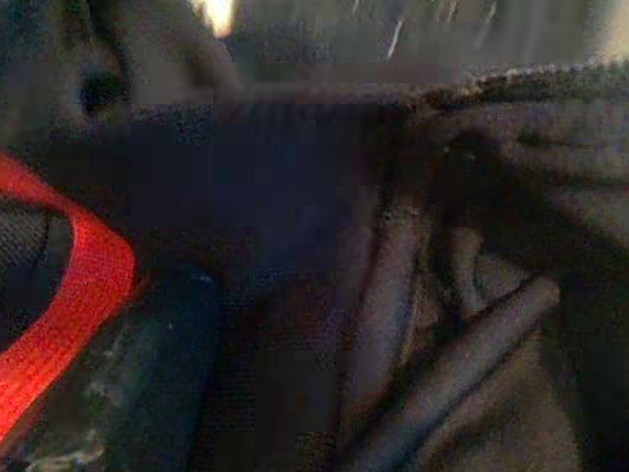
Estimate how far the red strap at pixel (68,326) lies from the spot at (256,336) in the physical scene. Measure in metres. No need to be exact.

0.03 m

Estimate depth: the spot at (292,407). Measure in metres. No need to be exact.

0.08 m

